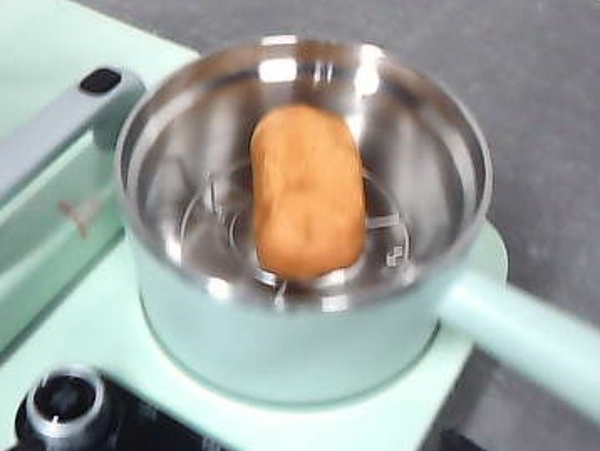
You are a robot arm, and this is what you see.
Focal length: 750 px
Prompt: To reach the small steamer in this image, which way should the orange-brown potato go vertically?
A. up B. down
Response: B

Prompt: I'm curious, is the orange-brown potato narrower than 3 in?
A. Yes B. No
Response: A

